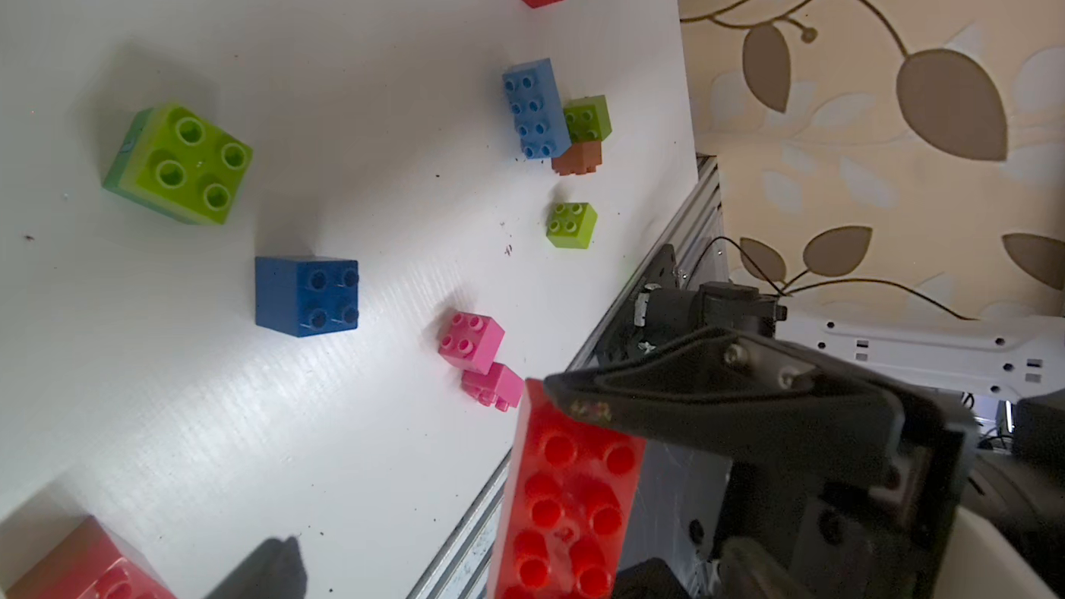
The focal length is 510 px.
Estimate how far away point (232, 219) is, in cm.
23.3
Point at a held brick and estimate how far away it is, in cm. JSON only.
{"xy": [565, 525], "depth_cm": 13.9}
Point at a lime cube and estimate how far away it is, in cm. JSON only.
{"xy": [178, 162], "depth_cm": 17.8}
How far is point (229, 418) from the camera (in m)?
0.239
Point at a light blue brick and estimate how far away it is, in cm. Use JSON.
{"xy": [535, 108], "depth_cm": 37.0}
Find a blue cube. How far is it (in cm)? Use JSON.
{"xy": [305, 296], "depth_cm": 22.4}
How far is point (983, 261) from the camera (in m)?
0.653
